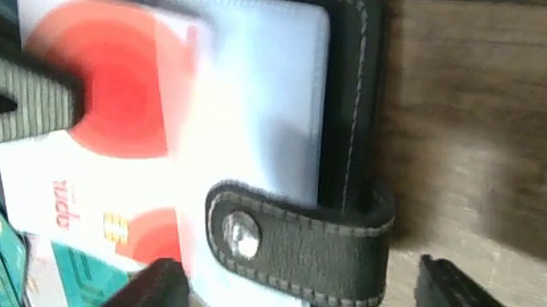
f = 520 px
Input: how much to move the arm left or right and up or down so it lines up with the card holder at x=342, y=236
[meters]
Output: 0.008 metres right, 0.006 metres up
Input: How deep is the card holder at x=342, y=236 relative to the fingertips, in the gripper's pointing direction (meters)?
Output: 0.008 metres
